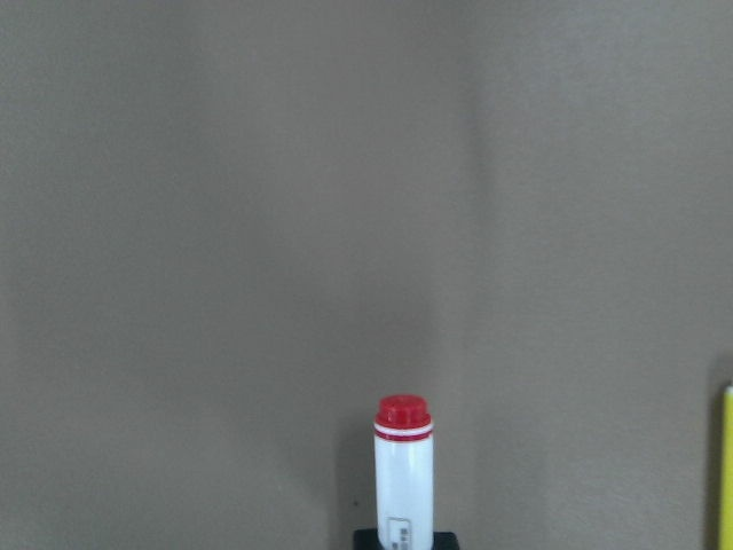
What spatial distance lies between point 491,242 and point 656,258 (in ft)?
0.175

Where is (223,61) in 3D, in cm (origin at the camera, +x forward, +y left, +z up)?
(16.8, 4.5, 6.8)

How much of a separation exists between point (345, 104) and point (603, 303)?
0.103 meters

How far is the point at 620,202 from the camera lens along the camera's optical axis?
16.6 cm

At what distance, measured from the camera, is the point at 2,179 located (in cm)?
17.4

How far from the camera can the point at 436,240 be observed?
0.546 ft

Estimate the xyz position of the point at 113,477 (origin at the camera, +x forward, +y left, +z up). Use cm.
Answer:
(18.3, 8.7, -6.9)

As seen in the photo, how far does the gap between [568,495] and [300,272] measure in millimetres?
114

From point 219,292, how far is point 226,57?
7.5cm

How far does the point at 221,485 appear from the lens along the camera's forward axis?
181mm

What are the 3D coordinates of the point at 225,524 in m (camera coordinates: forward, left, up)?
(0.182, 0.048, -0.085)

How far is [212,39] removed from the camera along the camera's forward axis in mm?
169

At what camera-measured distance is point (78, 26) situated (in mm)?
173

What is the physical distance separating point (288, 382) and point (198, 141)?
0.272ft

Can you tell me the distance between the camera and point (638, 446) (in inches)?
6.82

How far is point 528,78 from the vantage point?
162 millimetres

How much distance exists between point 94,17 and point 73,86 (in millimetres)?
24

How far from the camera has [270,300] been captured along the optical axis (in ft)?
0.573
